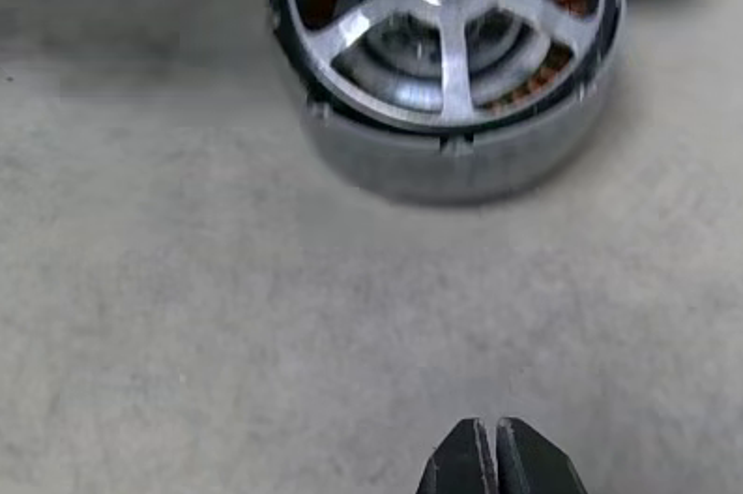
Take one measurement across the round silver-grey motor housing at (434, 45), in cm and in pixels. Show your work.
Physical size ≈ 6.6 cm
Edges: (281, 45), (618, 45)
Apparent size = 618 - 281 = 337 px
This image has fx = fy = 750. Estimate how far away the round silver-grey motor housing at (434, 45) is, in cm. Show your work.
Distance = focal length * physical size / apparent size = 750 * 6.6 / 337 = 14.7 cm
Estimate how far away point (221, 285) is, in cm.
14.7
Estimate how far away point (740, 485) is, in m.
0.13
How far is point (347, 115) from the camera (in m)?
0.14
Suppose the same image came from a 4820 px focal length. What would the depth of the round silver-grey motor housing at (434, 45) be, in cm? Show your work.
Distance = focal length * physical size / apparent size = 4820 * 6.6 / 337 = 94.4 cm
